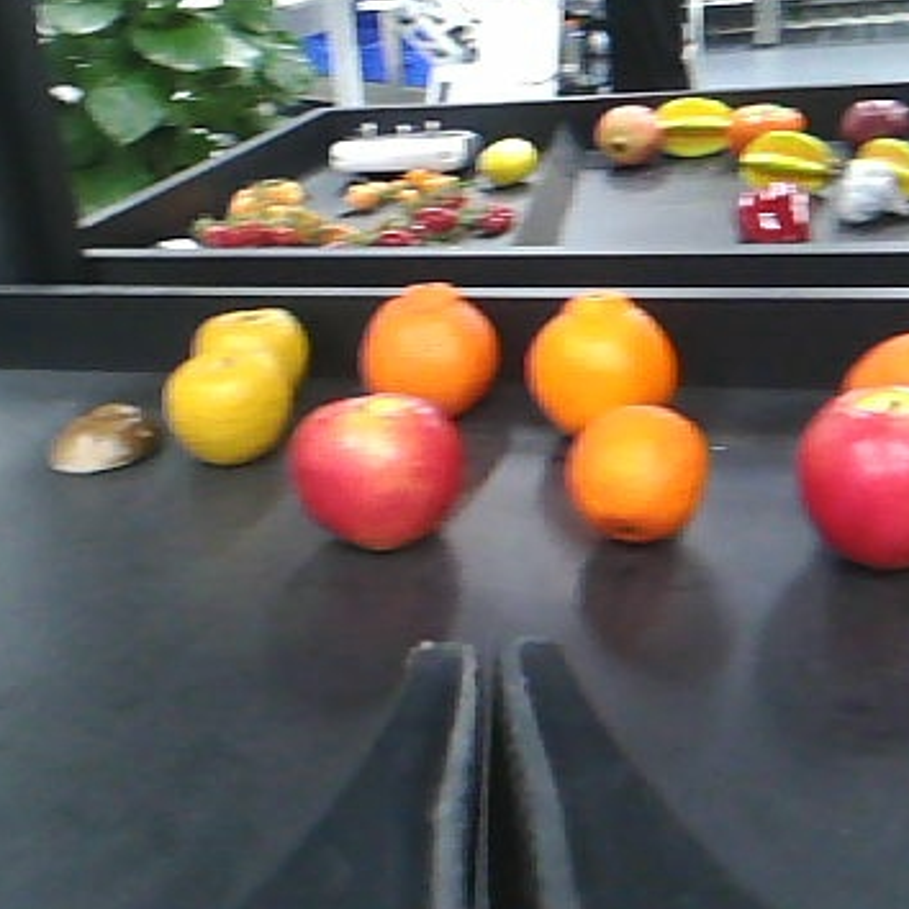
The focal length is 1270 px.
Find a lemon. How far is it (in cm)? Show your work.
Position in the image: (229, 401)
Edges: (165, 405), (291, 405)
Size in pixels = 291 - 165 = 126 px
True size ≈ 8.4 cm
Depth = focal length × true size / size in pixels = 1270 × 8.4 / 126 = 84.7 cm
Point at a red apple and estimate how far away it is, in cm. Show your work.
Position in the image: (376, 460)
Edges: (291, 472), (463, 472)
Size in pixels = 463 - 291 = 172 px
True size ≈ 9.8 cm
Depth = focal length × true size / size in pixels = 1270 × 9.8 / 172 = 72.4 cm
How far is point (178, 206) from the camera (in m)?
1.442
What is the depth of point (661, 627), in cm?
64.1
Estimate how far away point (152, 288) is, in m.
1.068
